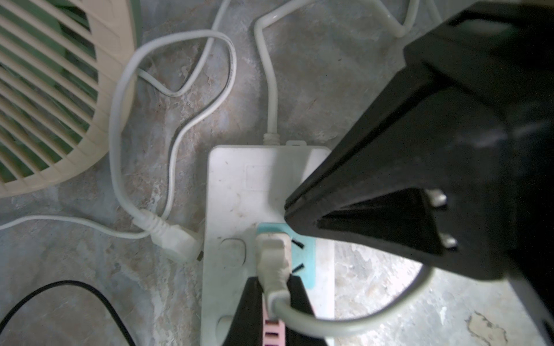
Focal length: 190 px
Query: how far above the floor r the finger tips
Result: 1.8 inches
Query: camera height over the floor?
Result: 5.6 inches
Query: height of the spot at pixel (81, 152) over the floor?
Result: 1.2 inches
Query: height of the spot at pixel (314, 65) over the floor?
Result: 0.0 inches
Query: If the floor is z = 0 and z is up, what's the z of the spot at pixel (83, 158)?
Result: 1.1 inches
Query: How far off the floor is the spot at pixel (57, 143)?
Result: 1.3 inches
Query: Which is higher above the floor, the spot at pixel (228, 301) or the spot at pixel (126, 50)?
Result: the spot at pixel (126, 50)
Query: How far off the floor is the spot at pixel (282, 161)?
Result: 1.4 inches
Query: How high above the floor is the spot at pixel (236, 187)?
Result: 1.5 inches
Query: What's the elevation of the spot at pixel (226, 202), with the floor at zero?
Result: 1.4 inches
